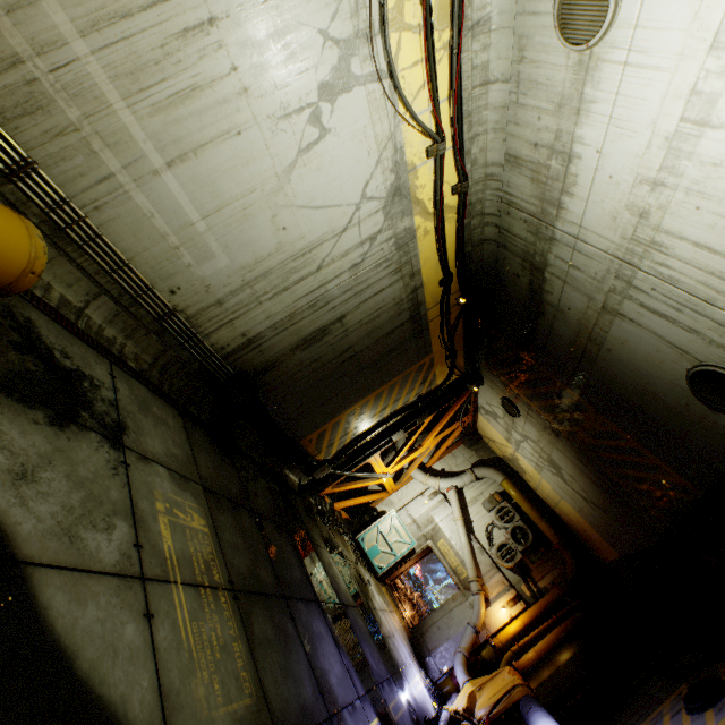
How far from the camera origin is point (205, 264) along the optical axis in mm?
5391

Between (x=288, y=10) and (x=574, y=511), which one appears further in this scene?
(x=574, y=511)

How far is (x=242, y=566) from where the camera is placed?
484 centimetres

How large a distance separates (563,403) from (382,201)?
6.92m

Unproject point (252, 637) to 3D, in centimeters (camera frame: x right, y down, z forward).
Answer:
(-124, 308, 406)

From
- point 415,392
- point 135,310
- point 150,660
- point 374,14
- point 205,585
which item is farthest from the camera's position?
point 415,392

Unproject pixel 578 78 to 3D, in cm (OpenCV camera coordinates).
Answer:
(283, -373, 476)

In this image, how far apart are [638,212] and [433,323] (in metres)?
4.90

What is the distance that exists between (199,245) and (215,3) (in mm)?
2611

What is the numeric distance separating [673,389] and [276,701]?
7347mm

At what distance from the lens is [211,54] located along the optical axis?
3.97 meters

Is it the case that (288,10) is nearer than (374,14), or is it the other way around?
(288,10)

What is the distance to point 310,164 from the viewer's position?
17.3 feet

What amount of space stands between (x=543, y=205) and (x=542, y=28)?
2.43 m

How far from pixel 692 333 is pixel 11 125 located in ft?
28.6

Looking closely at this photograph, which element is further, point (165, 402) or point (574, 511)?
point (574, 511)

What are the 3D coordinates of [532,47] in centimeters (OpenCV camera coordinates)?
(237, -438, 503)

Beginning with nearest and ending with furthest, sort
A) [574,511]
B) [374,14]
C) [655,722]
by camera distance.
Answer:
[374,14] < [655,722] < [574,511]

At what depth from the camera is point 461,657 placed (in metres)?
11.5

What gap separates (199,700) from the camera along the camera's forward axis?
2.88 meters

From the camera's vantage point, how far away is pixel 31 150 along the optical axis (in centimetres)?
372

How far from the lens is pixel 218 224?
202 inches

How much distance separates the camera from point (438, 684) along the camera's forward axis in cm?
1193
